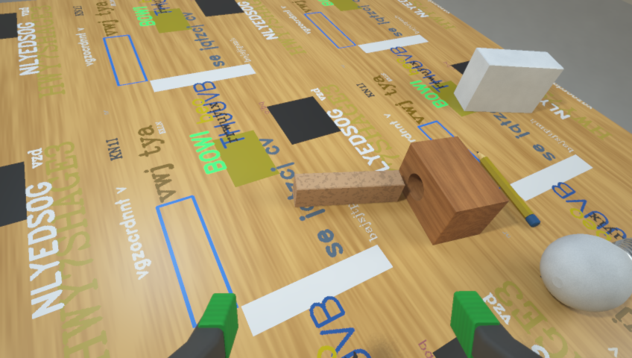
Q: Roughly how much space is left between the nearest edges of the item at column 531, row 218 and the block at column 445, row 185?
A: About 5.3 cm.
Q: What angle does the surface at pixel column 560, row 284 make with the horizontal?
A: About 90 deg.
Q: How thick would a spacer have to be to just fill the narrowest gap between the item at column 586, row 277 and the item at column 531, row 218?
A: About 3.3 cm.
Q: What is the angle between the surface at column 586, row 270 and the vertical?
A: About 44 deg.
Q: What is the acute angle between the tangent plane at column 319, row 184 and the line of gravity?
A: About 88 deg.
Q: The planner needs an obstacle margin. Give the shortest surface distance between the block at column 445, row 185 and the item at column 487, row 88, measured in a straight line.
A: About 12.4 cm.
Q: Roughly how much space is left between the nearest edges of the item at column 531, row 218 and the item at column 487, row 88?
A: About 7.7 cm.
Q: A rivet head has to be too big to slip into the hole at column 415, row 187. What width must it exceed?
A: About 2.5 cm.
